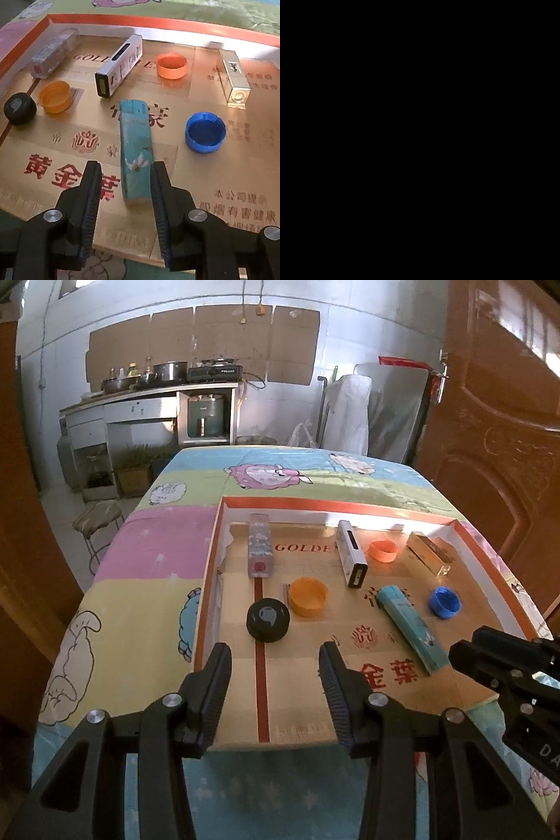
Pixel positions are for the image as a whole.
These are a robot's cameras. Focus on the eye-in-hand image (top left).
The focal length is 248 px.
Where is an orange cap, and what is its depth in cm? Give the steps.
Location: (55, 97)
Endpoints: (41, 105), (72, 89)
Span in pixels = √((72 - 41)² + (105 - 89)²) = 35 px
Actual span ≈ 3.1 cm
Distance from the camera = focal length × actual span / span in pixels = 248 × 3.1 / 35 = 22.0 cm
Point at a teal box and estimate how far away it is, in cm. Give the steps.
Location: (135, 150)
Endpoints: (120, 151), (152, 151)
Span in pixels = 152 - 120 = 32 px
Actual span ≈ 2.2 cm
Distance from the camera = focal length × actual span / span in pixels = 248 × 2.2 / 32 = 17.1 cm
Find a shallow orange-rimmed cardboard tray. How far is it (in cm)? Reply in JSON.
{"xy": [266, 157], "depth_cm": 16.6}
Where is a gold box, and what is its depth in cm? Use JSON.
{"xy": [234, 78], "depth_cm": 19.9}
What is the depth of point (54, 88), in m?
0.21
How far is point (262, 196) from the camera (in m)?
0.15
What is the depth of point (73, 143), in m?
0.19
